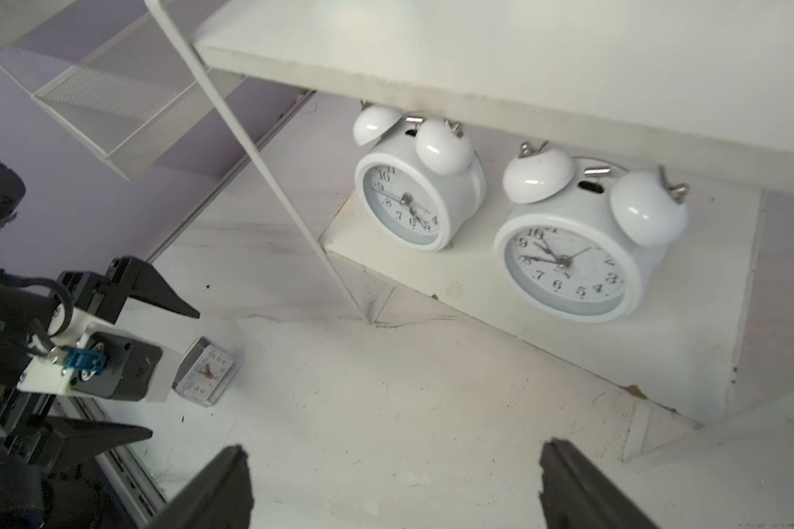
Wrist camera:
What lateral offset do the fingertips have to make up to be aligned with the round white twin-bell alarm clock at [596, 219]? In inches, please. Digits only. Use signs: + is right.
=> 3.8
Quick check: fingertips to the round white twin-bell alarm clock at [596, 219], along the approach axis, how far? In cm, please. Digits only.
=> 10.7
